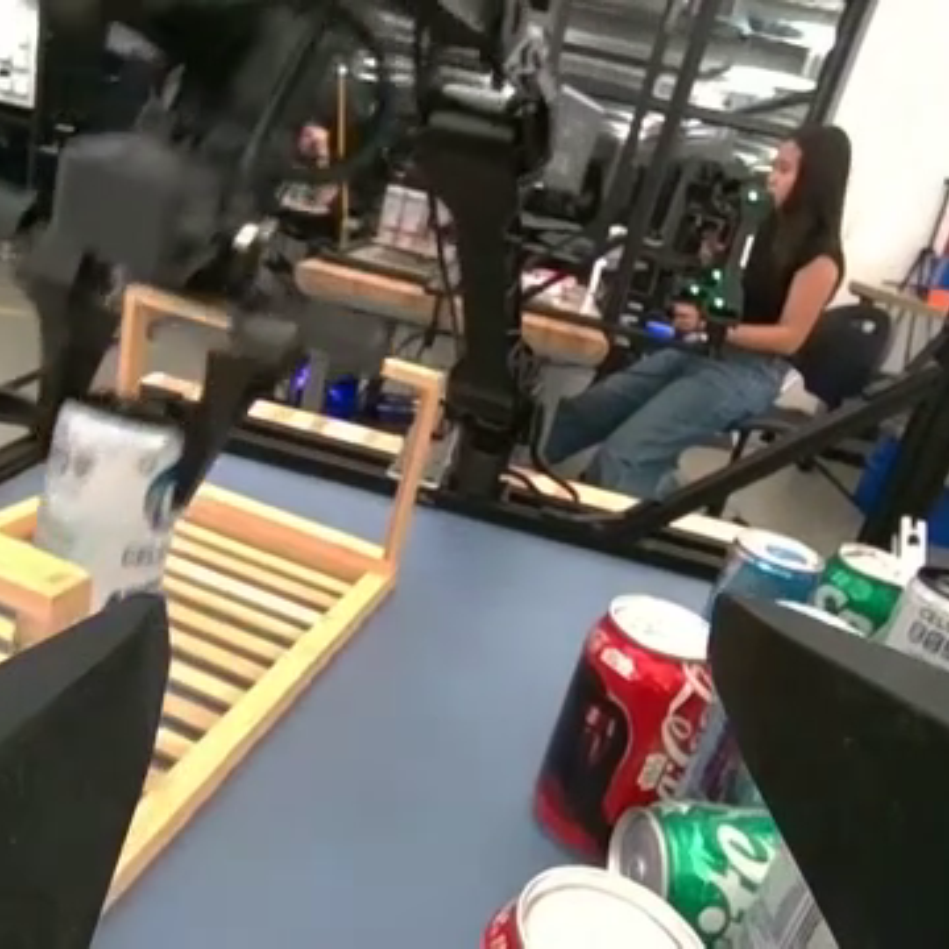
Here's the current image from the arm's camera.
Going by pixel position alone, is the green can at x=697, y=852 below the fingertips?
Yes.
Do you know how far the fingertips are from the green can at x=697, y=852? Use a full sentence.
Distance from the claw tips to the green can at x=697, y=852 is estimated at 327 millimetres.
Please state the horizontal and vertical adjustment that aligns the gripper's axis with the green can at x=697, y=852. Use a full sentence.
To center the green can at x=697, y=852 on the tool axis, the gripper moves 135 millimetres right and 223 millimetres down.
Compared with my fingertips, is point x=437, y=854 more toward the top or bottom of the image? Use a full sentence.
Point x=437, y=854 is closer to the bottom edge than the fingertips.
